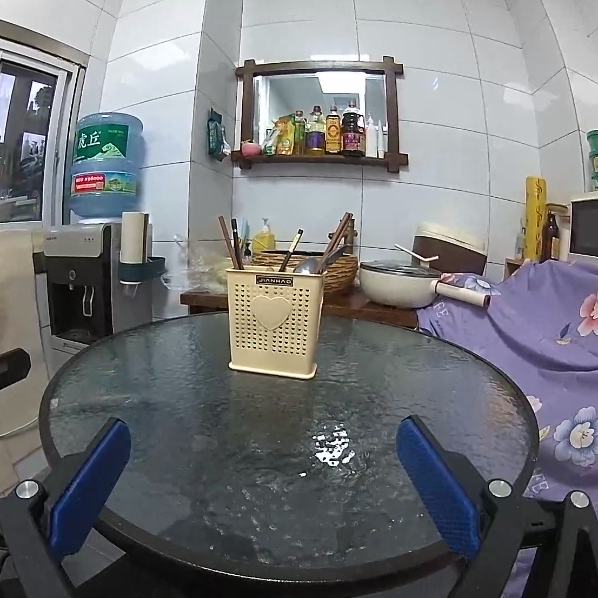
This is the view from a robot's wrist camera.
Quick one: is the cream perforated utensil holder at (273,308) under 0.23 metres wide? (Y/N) Y
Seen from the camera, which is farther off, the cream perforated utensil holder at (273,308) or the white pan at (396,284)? the white pan
